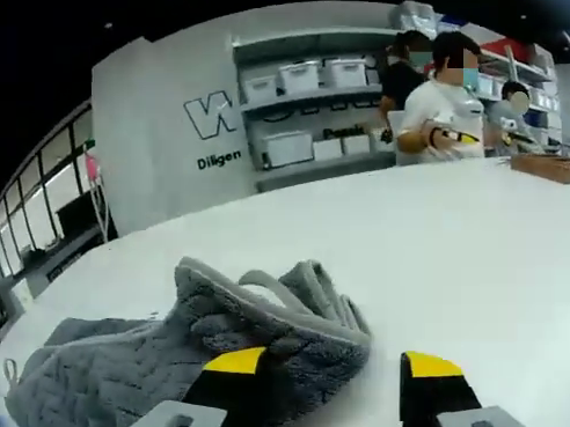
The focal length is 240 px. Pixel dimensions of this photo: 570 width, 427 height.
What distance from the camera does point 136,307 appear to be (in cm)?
27.8

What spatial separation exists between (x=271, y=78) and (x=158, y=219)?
1.76m

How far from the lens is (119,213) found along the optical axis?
2259mm

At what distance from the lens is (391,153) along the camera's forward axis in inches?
77.33

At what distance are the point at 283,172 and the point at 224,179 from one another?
794mm

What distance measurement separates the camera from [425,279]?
0.644 ft

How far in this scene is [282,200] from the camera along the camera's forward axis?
2.129 ft

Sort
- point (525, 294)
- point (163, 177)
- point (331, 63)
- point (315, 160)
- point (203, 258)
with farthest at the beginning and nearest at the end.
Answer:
point (163, 177) > point (315, 160) > point (331, 63) > point (203, 258) > point (525, 294)

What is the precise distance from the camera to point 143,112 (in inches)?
83.06

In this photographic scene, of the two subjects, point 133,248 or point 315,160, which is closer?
point 133,248

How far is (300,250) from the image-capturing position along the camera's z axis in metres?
0.33

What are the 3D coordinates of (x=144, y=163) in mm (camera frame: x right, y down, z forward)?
(-1480, -547, 2229)

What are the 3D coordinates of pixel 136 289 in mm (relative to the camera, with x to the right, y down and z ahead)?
(-248, 113, 333)

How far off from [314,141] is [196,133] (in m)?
1.20

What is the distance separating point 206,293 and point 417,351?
0.14m

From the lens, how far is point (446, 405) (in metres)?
0.05

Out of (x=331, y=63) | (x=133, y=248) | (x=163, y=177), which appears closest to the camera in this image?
(x=133, y=248)

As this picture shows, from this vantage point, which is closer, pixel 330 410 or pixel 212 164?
pixel 330 410

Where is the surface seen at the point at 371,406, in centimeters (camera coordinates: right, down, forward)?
(4.4, 10.8, 10.0)

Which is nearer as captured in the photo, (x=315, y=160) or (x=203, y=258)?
(x=203, y=258)

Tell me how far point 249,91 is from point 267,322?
6.649ft

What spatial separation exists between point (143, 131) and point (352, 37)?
2171 millimetres

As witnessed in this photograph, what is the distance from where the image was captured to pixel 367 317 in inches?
6.85
